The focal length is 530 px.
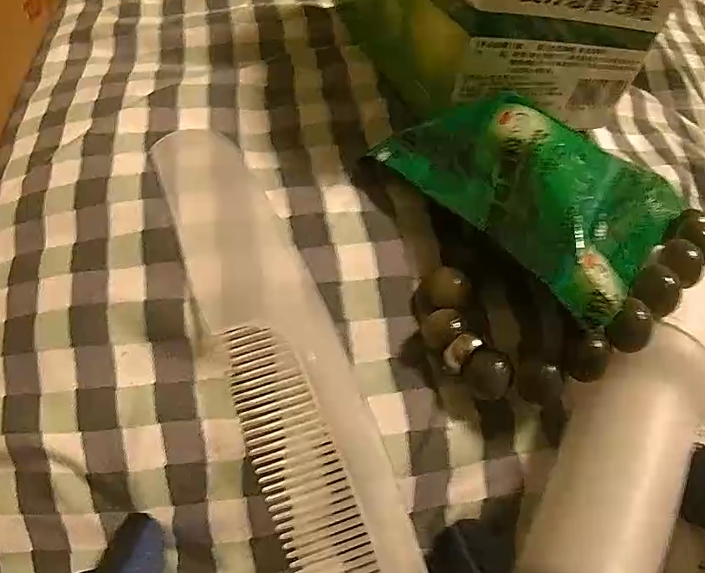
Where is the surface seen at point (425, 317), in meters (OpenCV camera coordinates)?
(0.017, 0.007, 0.124)

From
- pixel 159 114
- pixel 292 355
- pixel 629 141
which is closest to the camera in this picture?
pixel 292 355

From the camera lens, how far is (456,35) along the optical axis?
129mm

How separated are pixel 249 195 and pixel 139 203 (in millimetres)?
29

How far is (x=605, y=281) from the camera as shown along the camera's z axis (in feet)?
0.33

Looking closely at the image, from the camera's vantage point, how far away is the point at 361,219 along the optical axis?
0.14 metres

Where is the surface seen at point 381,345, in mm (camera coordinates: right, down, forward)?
(7, 14, 122)

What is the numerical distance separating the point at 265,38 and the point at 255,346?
126 millimetres

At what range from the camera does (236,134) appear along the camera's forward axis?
151mm

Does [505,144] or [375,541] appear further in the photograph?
[505,144]

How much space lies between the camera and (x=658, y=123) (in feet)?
0.64

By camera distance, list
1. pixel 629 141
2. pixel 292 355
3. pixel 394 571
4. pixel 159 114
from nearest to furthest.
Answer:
pixel 394 571 < pixel 292 355 < pixel 159 114 < pixel 629 141

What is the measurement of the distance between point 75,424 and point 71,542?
0.03m

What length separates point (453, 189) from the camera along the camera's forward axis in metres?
0.13

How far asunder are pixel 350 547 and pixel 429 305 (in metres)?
0.06

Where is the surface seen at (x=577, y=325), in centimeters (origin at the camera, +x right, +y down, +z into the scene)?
(4.8, 0.7, 10.6)

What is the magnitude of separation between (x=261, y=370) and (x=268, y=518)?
0.107 ft

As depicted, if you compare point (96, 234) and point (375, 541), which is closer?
point (375, 541)

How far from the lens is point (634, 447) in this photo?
94 millimetres

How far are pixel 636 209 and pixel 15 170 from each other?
168 millimetres

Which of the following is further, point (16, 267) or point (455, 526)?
point (16, 267)

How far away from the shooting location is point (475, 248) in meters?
0.14

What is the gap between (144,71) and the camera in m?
0.17
